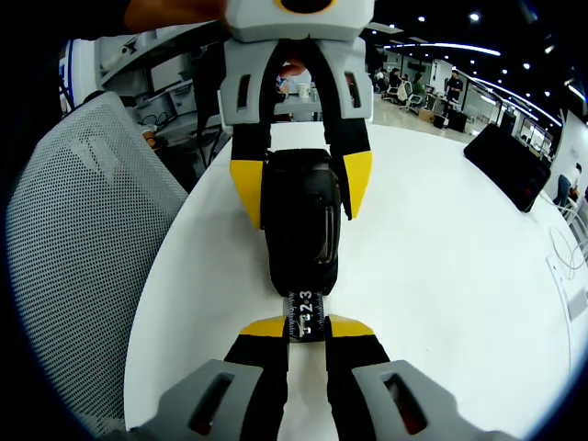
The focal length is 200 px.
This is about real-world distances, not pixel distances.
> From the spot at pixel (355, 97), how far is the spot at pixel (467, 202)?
9.7 inches.
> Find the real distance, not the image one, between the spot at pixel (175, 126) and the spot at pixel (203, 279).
44.0 inches.
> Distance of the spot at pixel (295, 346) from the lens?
4.4 inches.
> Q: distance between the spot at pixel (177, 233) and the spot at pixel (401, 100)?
200.7 inches.
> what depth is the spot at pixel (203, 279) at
5.8 inches.
